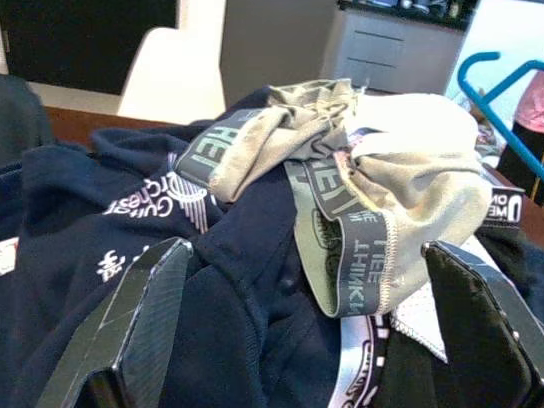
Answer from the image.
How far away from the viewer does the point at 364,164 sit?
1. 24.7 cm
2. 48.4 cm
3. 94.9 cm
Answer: 1. 24.7 cm
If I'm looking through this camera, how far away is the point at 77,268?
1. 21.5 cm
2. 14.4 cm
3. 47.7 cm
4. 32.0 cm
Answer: 1. 21.5 cm
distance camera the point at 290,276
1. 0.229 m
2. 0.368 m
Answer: 1. 0.229 m
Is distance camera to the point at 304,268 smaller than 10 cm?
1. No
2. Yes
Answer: 1. No
